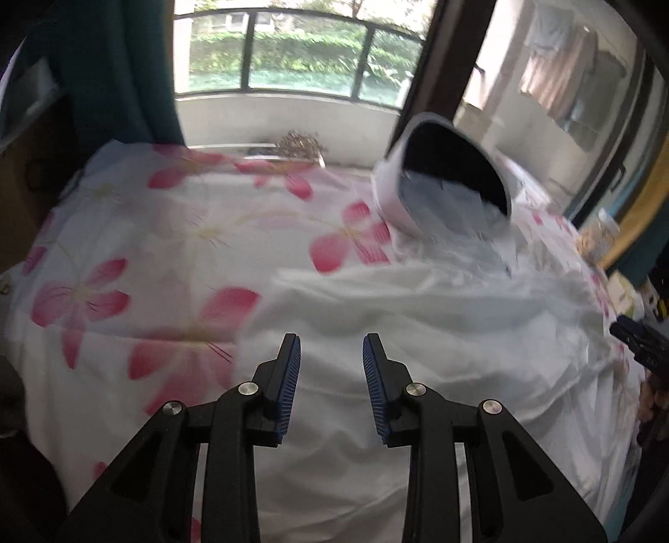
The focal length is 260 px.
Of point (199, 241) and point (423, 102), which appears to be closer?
point (199, 241)

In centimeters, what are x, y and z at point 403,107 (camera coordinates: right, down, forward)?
(12.5, -28.9, 37.1)

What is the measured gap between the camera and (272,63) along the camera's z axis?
1.20 meters

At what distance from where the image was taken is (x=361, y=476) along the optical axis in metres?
0.11

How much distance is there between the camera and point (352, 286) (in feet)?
0.61

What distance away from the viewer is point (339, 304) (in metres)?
0.17

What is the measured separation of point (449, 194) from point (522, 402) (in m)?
0.27

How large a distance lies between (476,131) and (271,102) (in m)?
1.53

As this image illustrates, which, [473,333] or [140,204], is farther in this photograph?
[140,204]

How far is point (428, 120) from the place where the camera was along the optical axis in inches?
10.16

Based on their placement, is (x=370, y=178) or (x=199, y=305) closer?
(x=199, y=305)

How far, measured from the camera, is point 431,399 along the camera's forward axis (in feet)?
0.24

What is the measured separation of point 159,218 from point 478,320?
30.1 centimetres

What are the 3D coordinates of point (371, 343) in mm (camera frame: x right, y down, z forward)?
(18, 33, 116)

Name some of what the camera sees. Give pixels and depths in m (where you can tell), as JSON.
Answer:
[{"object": "dark curtain", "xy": [112, 70]}, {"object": "large white garment", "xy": [418, 326], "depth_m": 0.174}, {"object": "dark railing", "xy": [292, 50]}]

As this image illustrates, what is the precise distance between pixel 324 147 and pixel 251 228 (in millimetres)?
1646

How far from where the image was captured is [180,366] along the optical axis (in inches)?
5.24

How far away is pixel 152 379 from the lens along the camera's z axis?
122 millimetres
